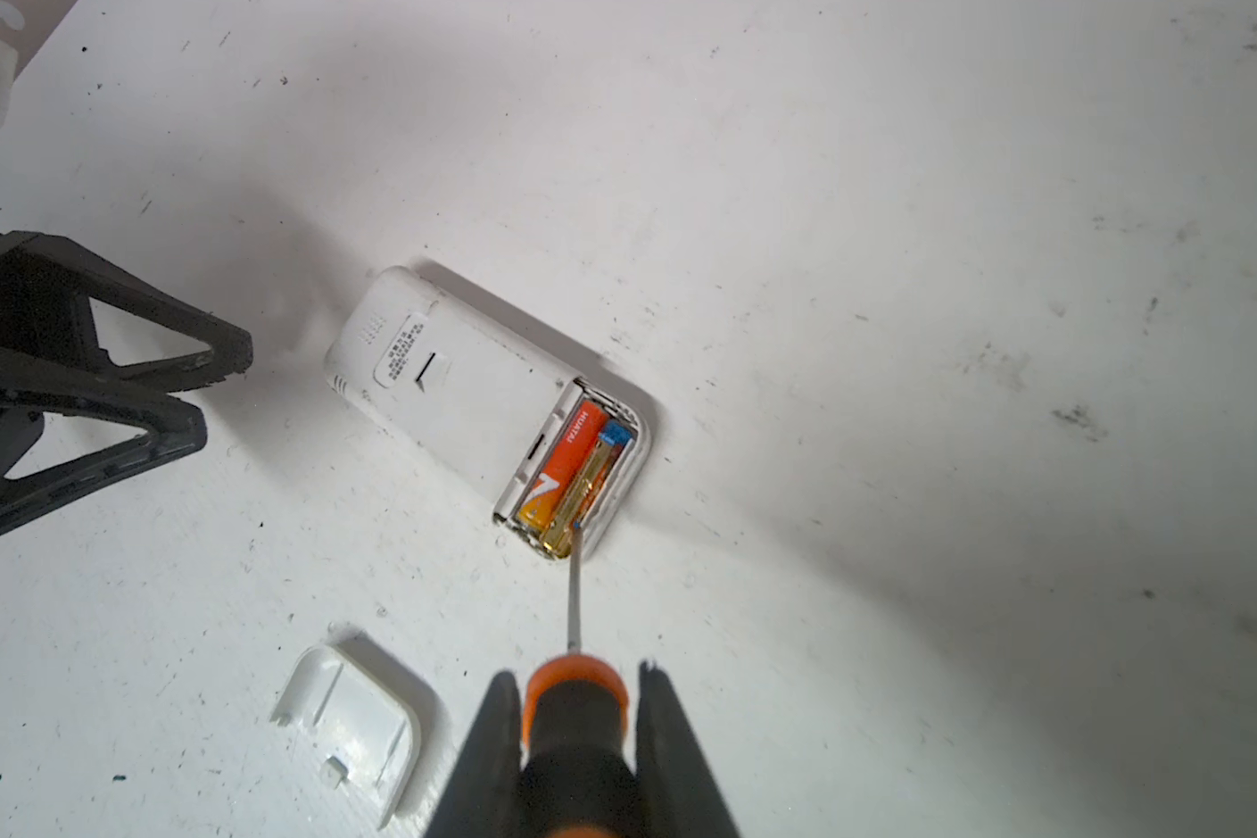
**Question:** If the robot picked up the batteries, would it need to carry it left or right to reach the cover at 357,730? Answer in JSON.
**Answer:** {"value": "left"}

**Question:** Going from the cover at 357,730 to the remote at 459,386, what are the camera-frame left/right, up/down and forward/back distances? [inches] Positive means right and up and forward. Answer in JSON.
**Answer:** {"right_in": 1.2, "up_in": 4.2, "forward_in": 0.5}

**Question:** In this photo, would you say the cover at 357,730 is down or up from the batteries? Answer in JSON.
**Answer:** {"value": "down"}

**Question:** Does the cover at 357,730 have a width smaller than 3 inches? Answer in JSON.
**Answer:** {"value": true}

